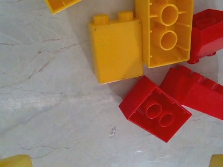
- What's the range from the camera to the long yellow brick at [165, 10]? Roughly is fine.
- 13 centimeters
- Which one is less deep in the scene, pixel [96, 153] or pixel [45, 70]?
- pixel [45, 70]
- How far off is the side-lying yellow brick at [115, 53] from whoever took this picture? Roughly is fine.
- 13 centimeters
